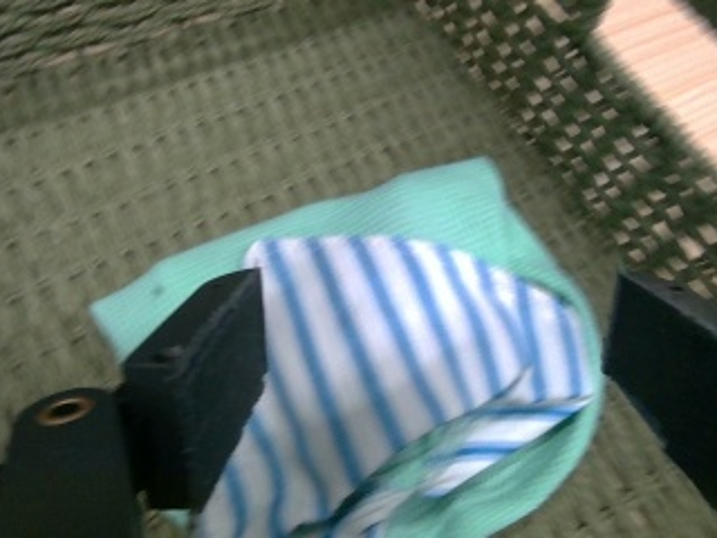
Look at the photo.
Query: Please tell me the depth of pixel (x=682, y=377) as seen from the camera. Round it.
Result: Depth: 7 cm.
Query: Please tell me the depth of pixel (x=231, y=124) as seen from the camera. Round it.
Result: Depth: 24 cm.
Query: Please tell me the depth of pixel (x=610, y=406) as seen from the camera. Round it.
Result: Depth: 18 cm.
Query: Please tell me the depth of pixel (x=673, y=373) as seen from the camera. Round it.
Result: Depth: 8 cm.
